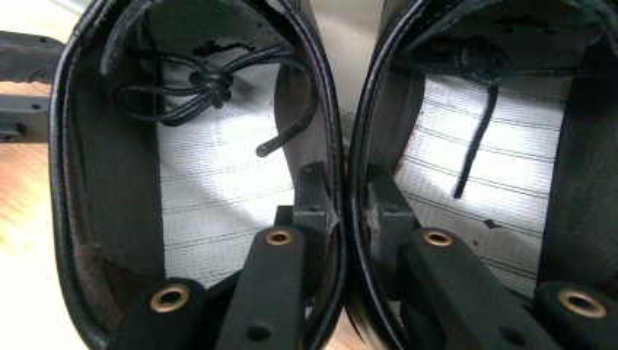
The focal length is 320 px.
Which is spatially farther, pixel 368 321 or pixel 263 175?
pixel 263 175

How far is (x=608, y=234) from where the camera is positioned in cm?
11.6

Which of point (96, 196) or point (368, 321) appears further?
point (96, 196)

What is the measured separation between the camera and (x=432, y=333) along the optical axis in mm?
61

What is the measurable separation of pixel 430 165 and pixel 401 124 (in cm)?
2.8

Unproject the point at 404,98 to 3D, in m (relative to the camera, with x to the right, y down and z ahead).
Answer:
(0.052, -0.041, 0.172)

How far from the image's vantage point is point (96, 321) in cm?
8.1

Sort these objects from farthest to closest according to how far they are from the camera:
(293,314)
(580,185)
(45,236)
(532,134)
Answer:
(45,236), (532,134), (580,185), (293,314)

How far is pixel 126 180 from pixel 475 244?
0.182m

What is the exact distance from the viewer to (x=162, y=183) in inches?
7.36

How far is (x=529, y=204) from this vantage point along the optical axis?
0.166 metres

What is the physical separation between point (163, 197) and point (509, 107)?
0.664ft

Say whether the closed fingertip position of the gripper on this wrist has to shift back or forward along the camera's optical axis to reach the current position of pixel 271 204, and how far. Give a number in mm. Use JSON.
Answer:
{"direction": "forward", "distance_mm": 74}

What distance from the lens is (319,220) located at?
0.261 feet

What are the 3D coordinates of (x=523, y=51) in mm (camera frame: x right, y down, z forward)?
(111, -63, 162)

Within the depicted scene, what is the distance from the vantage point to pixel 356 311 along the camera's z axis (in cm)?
8.5

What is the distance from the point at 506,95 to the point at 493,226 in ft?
0.239

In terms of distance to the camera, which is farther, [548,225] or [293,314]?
[548,225]

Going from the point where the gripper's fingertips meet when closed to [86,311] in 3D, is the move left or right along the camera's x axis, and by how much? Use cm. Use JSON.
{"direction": "left", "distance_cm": 6.7}

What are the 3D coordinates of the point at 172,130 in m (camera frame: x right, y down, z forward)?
(-0.084, -0.027, 0.195)

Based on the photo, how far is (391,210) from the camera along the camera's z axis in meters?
0.082

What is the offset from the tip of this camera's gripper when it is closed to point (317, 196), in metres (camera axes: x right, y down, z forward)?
(-0.006, -0.001, -0.025)

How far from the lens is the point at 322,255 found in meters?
0.080

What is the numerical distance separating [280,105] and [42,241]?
177mm

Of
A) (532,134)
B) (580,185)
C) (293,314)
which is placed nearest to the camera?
(293,314)

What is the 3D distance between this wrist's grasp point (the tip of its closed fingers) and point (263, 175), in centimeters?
8.7
